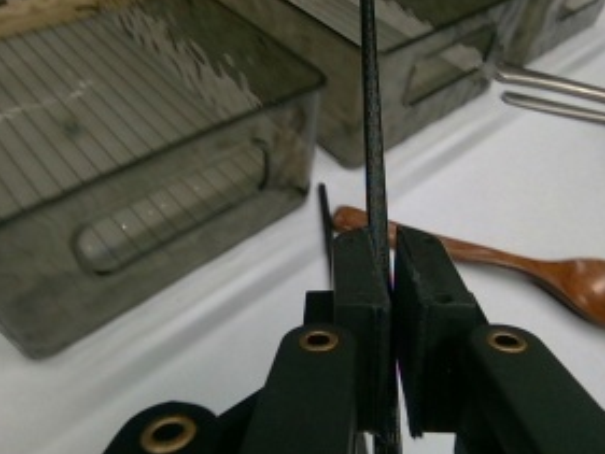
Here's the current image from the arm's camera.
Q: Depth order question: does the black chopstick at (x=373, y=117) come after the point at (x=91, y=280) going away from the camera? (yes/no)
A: no
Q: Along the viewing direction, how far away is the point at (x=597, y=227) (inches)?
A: 10.4 in from the camera.
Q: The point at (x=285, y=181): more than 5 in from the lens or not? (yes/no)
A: yes
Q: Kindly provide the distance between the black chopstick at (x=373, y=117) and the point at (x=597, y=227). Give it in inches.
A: About 8.1 in, straight-line.
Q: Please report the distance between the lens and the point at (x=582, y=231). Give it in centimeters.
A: Roughly 26.0 cm from the viewpoint.
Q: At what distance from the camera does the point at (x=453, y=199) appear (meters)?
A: 0.271 m, roughly.
